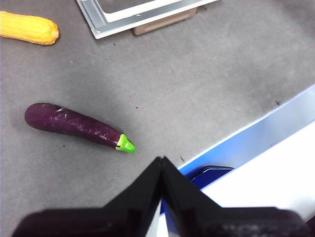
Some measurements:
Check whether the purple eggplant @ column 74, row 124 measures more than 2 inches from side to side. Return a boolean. False
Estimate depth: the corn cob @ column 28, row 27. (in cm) 37.1 centimeters
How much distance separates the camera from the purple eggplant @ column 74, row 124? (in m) 0.320 meters
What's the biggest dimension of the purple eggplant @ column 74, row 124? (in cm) 15.1 centimeters
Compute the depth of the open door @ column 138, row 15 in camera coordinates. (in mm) 390 millimeters
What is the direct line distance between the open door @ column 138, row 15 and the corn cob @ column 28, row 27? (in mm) 183 millimeters
